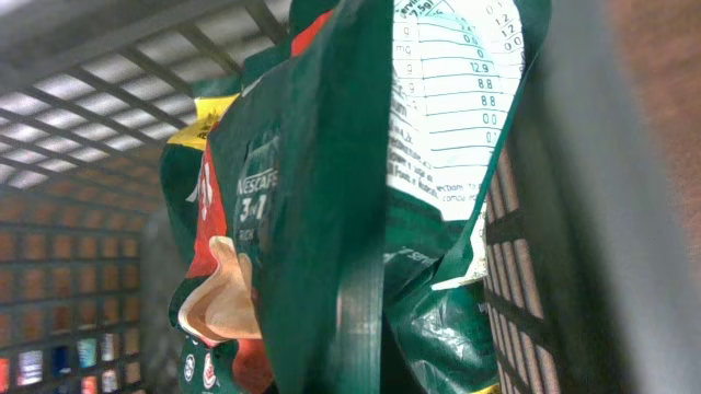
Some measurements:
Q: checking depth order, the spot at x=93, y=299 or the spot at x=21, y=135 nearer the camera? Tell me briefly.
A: That would be the spot at x=21, y=135.
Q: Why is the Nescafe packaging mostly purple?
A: It isn't purple; it's mostly dark green.
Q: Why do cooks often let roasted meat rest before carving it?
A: Resting lets the juices settle back into the meat, so less runs out when it's cut.
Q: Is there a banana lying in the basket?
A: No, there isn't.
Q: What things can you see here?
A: Green Nescafe 3 in 1 packaging inside a dark plastic basket with slotted sides, with a brownish surface outside it.
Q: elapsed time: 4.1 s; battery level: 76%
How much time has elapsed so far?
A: 4.1 seconds
